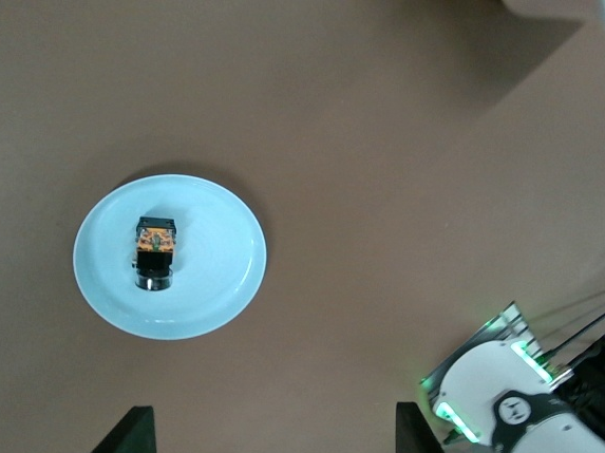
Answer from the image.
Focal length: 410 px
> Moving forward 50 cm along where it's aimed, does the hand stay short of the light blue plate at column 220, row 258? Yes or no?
no
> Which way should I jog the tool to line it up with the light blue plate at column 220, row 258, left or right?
Left.
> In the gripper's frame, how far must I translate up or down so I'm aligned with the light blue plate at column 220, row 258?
Up 3.8 cm.
